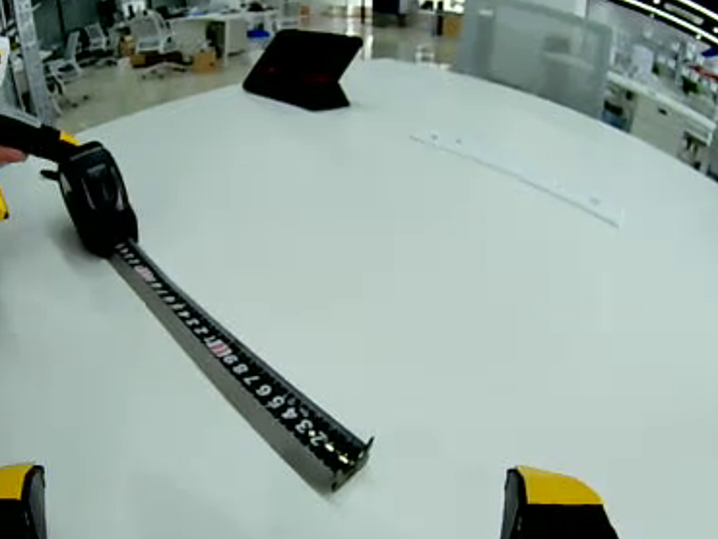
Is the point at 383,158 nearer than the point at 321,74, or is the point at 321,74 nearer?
the point at 383,158

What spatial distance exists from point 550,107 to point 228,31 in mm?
3946

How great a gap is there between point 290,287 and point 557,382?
0.19 meters

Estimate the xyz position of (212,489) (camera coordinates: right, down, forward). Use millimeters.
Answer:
(-63, 103, 162)

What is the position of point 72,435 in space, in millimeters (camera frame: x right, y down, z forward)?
(-147, 91, 166)

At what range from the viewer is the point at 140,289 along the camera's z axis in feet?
0.83

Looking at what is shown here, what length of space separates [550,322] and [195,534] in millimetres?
252

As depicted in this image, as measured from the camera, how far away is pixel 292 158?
43.2 centimetres

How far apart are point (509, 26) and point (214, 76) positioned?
3130mm

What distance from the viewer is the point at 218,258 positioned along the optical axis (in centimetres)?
29.1

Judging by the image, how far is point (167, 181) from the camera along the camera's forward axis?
381mm

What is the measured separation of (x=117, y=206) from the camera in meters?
0.28

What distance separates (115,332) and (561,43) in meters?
1.18

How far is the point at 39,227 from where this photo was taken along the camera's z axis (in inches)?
12.20

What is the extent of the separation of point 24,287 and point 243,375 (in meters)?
0.21

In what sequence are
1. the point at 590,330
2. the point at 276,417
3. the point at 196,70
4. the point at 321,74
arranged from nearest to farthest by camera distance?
the point at 276,417, the point at 590,330, the point at 321,74, the point at 196,70

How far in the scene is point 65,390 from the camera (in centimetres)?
18.6

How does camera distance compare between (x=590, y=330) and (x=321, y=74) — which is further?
(x=321, y=74)

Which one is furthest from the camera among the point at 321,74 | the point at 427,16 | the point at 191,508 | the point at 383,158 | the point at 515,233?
the point at 427,16

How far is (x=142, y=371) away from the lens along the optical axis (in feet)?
0.68

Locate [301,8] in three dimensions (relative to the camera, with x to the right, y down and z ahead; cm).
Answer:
(-58.1, -336.4, 451.1)

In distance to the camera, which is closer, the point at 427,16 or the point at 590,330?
the point at 590,330

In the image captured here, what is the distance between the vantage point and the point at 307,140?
472 millimetres
